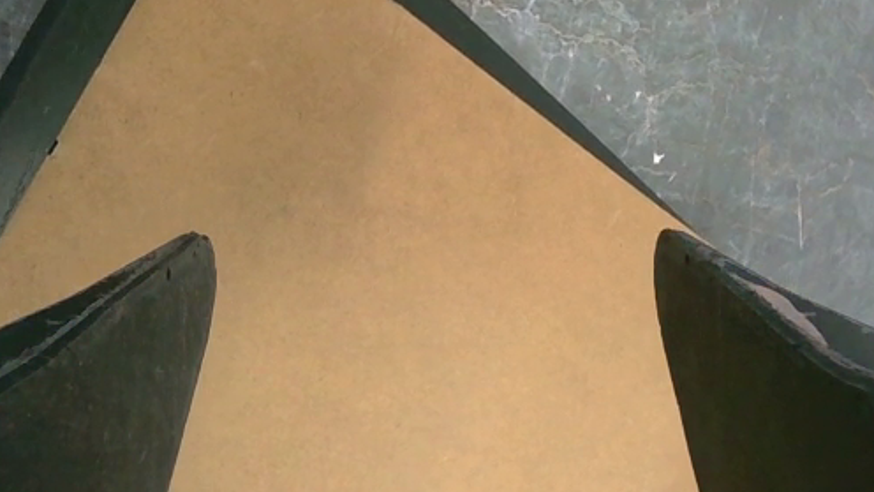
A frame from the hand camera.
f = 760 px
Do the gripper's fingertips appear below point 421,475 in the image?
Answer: No.
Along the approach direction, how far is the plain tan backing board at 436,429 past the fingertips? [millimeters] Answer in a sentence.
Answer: Ignoring sideways offset, the plain tan backing board at 436,429 is ahead of the fingertips along the tool axis by 35 mm.
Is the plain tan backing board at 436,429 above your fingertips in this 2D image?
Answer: No.
